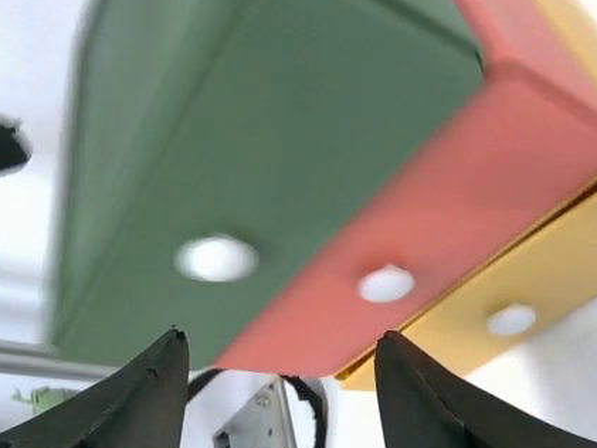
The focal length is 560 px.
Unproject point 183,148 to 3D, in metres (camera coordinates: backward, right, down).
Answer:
(-0.163, -0.033, -0.022)

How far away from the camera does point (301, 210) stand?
189 mm

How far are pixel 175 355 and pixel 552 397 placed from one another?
220 mm

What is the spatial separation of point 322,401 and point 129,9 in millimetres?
302

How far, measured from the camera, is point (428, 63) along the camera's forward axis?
15.4cm

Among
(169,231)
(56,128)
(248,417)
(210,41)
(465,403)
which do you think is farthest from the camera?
(56,128)

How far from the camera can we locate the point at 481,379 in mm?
310

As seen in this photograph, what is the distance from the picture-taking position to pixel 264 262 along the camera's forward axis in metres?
0.207

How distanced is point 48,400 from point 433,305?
2.143 ft

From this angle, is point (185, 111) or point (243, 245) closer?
point (185, 111)

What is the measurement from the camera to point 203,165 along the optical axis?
168 mm

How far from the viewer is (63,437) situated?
0.251 feet

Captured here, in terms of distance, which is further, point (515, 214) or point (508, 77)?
point (515, 214)

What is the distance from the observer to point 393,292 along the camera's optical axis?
0.228 m

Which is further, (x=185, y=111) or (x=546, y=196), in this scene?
(x=546, y=196)

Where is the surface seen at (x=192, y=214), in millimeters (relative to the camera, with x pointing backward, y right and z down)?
(-183, -35, -3)

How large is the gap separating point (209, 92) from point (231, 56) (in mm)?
13

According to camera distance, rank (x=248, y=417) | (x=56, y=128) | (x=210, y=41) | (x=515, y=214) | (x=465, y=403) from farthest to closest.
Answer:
(x=56, y=128) → (x=248, y=417) → (x=515, y=214) → (x=210, y=41) → (x=465, y=403)

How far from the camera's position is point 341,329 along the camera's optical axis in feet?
0.841

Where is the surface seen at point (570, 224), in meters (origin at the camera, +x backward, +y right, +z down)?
(-0.217, 0.106, 0.000)

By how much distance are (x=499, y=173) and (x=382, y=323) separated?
9.7cm

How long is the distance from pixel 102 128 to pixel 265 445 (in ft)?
1.039

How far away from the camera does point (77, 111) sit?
298 mm
